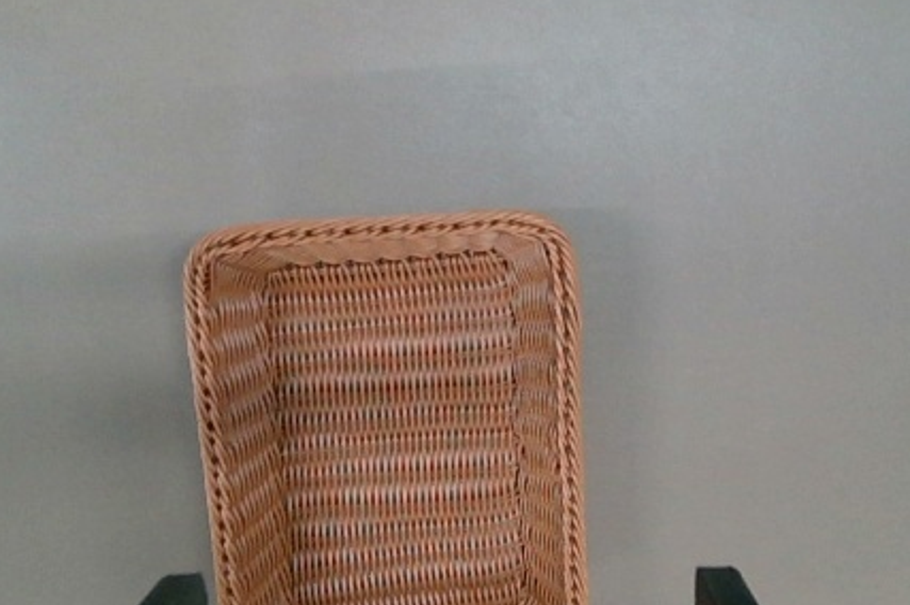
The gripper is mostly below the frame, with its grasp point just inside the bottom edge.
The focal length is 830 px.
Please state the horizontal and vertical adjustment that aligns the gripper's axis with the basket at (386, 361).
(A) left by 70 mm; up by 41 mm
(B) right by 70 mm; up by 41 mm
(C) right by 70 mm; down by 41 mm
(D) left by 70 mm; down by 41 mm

D

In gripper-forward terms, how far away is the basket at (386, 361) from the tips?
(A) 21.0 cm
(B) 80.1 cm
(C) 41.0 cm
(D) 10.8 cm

C

